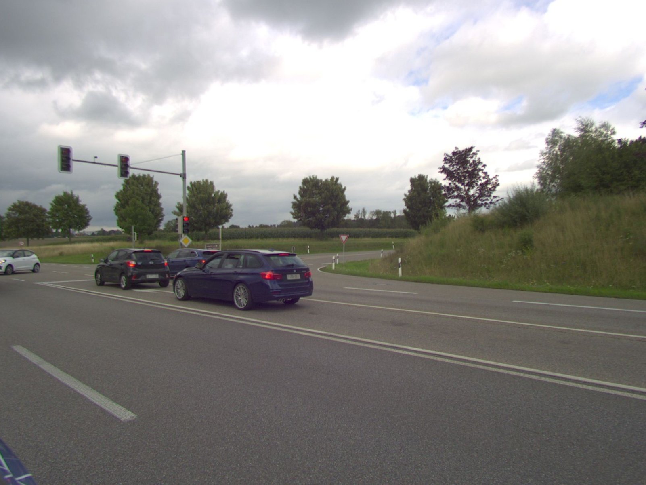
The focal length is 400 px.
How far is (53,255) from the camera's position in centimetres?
5373

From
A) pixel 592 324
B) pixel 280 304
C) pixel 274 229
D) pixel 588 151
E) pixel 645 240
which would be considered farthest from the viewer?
pixel 274 229

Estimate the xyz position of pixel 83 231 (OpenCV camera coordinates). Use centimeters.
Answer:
(-4061, -182, 6707)

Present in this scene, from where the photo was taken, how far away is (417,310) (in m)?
9.76

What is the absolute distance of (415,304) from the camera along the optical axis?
35.5 feet

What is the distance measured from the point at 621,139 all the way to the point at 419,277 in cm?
1888

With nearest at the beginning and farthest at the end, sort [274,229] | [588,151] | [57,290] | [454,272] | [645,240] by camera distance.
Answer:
[57,290]
[645,240]
[454,272]
[588,151]
[274,229]

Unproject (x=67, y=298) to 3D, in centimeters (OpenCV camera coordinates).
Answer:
(-786, 168, 1214)

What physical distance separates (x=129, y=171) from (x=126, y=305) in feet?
49.1

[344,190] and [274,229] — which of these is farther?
[274,229]

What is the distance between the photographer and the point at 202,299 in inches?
463

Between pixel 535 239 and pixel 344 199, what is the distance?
4505cm

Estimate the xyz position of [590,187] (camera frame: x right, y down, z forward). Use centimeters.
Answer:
(1822, -365, 2804)

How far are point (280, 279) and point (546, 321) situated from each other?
5644mm

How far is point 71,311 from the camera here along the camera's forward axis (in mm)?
9486

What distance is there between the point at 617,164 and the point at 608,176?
1073mm

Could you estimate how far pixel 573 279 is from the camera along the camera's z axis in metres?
17.1

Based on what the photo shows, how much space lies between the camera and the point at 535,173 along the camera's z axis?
4312 cm

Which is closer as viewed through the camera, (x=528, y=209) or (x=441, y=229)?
(x=528, y=209)

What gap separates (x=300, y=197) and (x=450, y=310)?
5766 centimetres

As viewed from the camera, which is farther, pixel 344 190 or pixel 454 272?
pixel 344 190

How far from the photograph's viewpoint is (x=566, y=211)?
912 inches

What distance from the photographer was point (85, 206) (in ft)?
225
